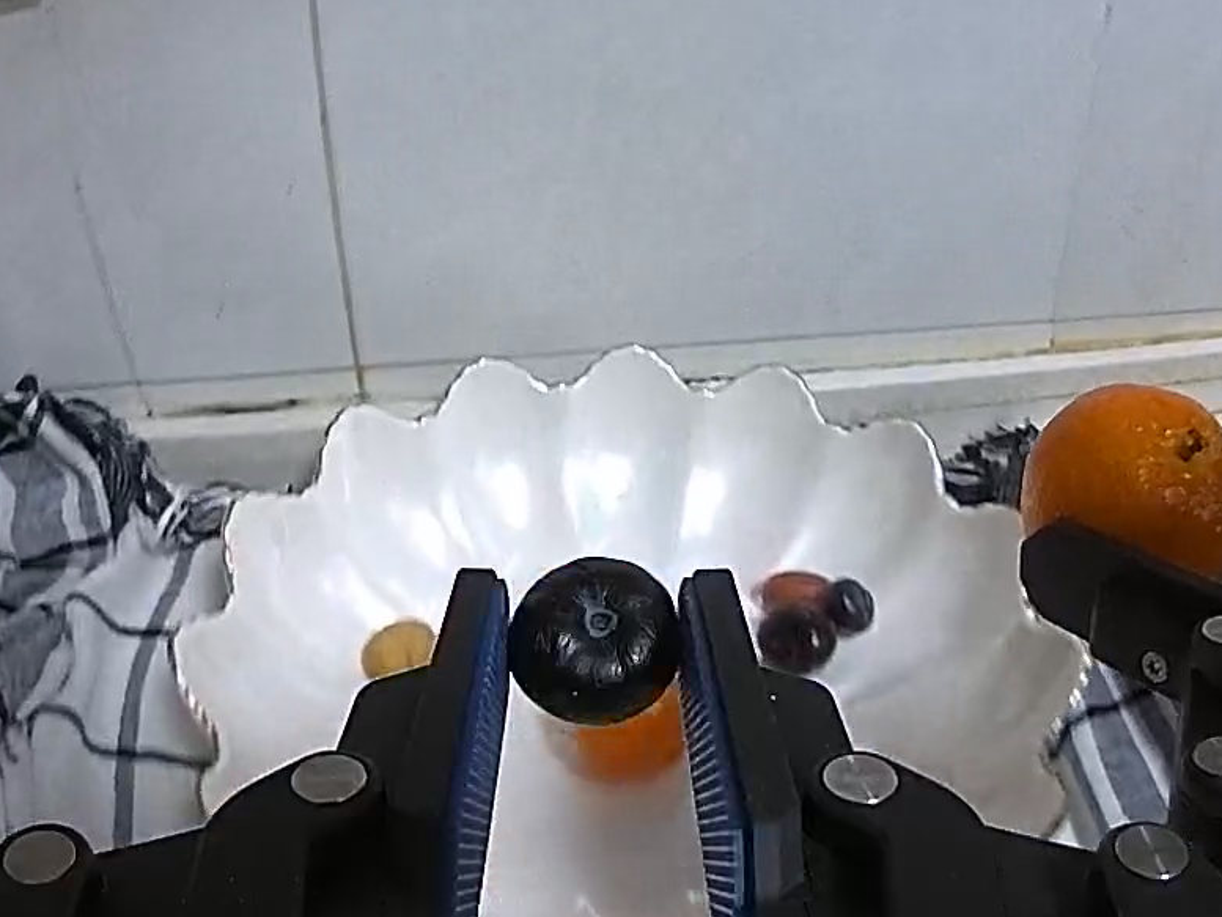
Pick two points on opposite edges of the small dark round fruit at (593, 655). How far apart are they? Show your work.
Real span: about 2.2 cm
Endpoints: (593, 557), (593, 725)
Span in pixels = 725 - 557 = 168 px
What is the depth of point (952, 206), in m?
0.410
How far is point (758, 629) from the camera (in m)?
0.335
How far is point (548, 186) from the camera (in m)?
0.383
